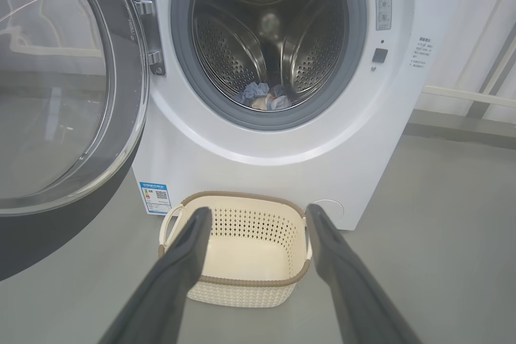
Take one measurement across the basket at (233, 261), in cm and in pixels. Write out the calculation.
Actual size ≈ 22.9 cm
Opposite edges: (228, 305), (241, 194)
Size in the image = √((241 - 228)² + (305 - 194)²) = 112 px
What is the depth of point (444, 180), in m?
0.928
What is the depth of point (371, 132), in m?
0.471
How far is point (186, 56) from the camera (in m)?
0.410
